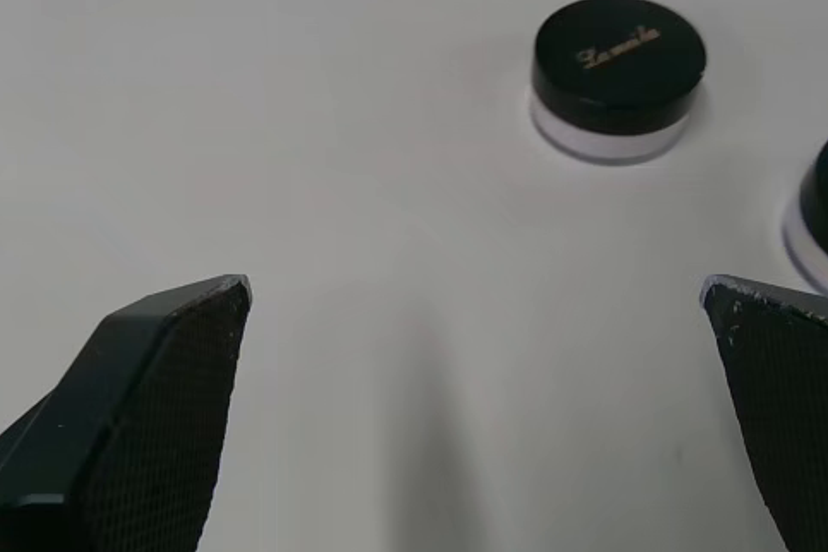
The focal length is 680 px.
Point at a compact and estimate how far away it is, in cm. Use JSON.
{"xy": [618, 62], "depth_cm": 20.3}
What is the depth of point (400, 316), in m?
0.186
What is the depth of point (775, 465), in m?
0.081
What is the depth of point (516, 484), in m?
0.157
